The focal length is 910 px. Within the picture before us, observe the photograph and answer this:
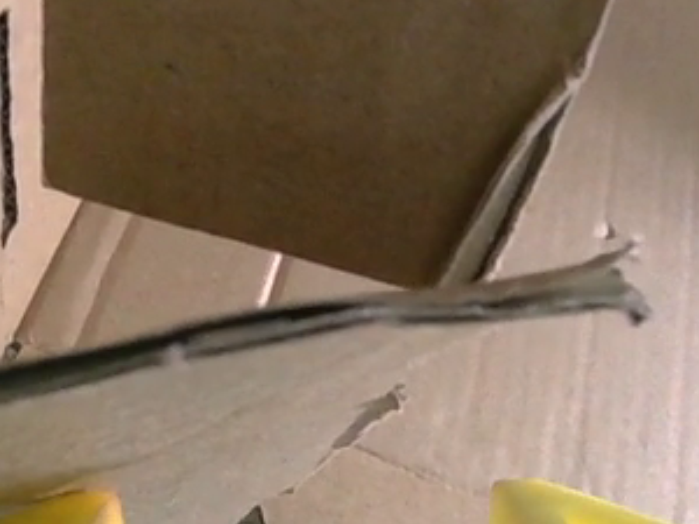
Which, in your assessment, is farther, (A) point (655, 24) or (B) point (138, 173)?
(A) point (655, 24)

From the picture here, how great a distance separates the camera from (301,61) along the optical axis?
0.069 meters

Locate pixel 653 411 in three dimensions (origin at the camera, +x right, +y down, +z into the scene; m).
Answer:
(0.085, 0.041, 0.263)

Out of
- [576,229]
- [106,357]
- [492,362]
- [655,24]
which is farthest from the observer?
[655,24]

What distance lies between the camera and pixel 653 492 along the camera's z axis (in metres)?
0.253

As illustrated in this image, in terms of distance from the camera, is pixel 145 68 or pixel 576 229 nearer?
pixel 145 68

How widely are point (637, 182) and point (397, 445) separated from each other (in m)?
0.126

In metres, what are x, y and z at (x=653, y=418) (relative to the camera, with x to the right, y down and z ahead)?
(0.085, 0.043, 0.262)

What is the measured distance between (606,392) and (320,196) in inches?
7.92

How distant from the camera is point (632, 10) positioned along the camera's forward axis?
32.2 centimetres

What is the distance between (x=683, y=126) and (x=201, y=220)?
26.7 cm

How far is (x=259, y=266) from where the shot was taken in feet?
0.730

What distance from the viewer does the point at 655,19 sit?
327 millimetres

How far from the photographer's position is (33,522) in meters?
0.083

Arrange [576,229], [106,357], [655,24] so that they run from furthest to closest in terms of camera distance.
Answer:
1. [655,24]
2. [576,229]
3. [106,357]

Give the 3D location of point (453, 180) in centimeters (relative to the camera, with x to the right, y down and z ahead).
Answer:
(0.8, -0.6, 7.2)

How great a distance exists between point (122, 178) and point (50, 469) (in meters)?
0.026

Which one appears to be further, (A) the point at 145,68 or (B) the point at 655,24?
(B) the point at 655,24

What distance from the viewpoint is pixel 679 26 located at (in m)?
0.330

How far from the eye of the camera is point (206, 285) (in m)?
0.216

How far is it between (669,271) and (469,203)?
230 millimetres

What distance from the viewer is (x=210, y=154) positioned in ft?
0.248
